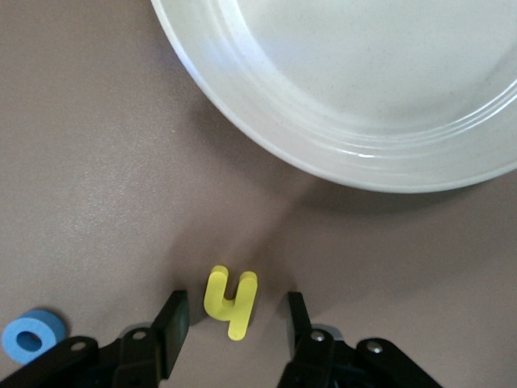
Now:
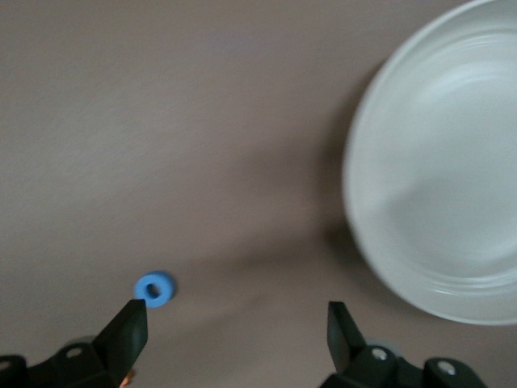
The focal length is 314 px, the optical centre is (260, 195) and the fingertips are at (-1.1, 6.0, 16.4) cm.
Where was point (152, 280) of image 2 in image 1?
[23, 328]
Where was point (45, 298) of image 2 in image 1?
out of view
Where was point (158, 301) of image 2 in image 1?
[40, 354]
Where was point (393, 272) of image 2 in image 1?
[352, 167]
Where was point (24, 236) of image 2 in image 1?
out of view
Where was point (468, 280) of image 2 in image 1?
[462, 119]
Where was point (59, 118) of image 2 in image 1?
out of view
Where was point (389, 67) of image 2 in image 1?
out of view
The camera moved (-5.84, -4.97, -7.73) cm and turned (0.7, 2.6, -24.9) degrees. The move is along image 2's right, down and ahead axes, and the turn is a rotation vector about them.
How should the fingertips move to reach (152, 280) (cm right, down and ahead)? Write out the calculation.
In image 1: (23, 328)
Lens distortion: small
With the camera's turn undone = (23, 328) rotated by (-0.7, -2.6, 24.9) degrees = (-38, 217)
Parallax in x = -38 - 152 = -190 px
Pixels from centre = -38 - 260 = -298 px
Depth = (focal length * move right - pixels from centre * move ahead) / parallax = (314 * (-5.84) - (-298) * (-7.73)) / (-190) = (-1833.76 - 2303.54) / (-190) = -4137.3 / (-190) = 21.8 cm
Right of the camera = (x - centre x) * depth / focal length = (152 - 260) * 21.8 / 314 = -7.5 cm
Down from the camera = (y - centre y) * depth / focal length = (280 - 195) * 21.8 / 314 = 5.9 cm
From the fingertips = (right, down, depth) - fingertips = (-7.5, 5.9, 21.8) - (-1.1, 6.0, 16.4) = (-6.4, -0.1, 5.4) cm
If I closed now, would that point be between the fingertips? no
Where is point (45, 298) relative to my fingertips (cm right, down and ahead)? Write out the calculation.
In image 1: out of view, so can't triangulate
Depth by eye ~ 22.8 cm
Right of the camera ~ -15.8 cm
Down from the camera ~ 7.6 cm
From the fingertips = (right, down, depth) - fingertips = (-15.8, 7.6, 22.8) - (-1.1, 6.0, 16.4) = (-14.7, 1.6, 6.4) cm
If I closed now, would that point be between the fingertips? no
